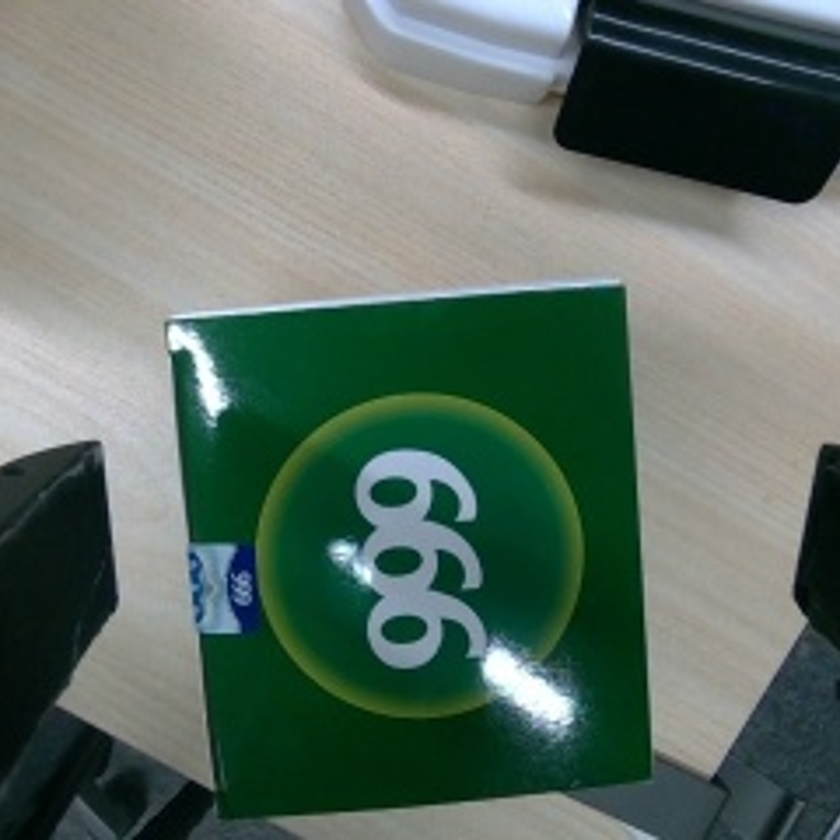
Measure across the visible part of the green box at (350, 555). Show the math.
Actual size ≈ 7.4 cm
Opposite edges: (189, 570), (635, 531)
Apparent size = √((635 − 189)² + (570 − 531)²) = 448 px
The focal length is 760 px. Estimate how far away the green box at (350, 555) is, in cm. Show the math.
Depth = focal length × actual size / apparent size = 760 × 7.4 / 448 = 12.6 cm
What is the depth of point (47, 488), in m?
0.08
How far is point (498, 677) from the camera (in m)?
0.13
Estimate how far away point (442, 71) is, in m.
0.19
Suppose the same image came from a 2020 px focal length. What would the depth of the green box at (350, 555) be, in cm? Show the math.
Depth = focal length × actual size / apparent size = 2020 × 7.4 / 448 = 33.4 cm
